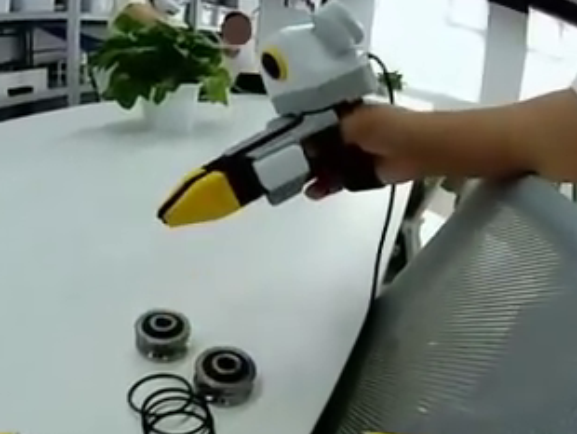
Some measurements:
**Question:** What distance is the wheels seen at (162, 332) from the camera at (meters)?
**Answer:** 0.26 m

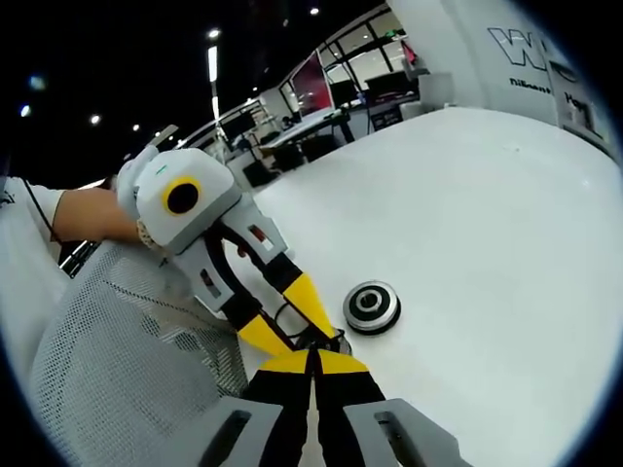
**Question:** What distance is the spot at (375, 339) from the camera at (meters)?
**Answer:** 0.14 m

